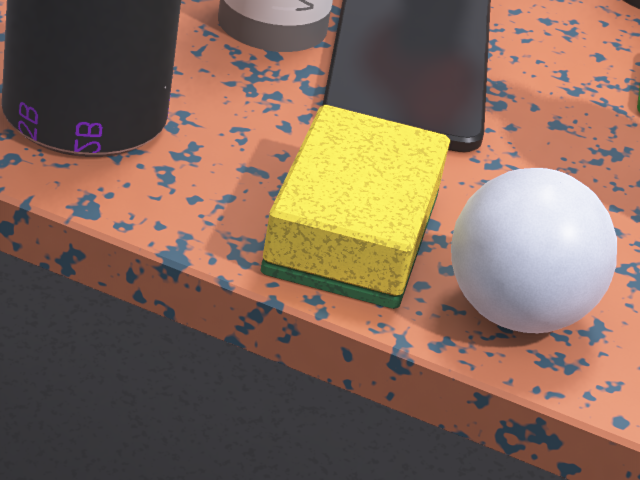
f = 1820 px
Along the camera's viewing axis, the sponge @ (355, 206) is 73.3 cm out.
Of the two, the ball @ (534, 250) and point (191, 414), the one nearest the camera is the ball @ (534, 250).
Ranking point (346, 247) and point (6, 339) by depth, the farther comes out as point (6, 339).
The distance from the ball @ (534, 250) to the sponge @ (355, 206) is 8.1 cm.
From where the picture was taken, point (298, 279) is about 73.6 cm away.
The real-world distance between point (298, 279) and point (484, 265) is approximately 8.1 cm.
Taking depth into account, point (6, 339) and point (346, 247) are 136.2 cm apart.
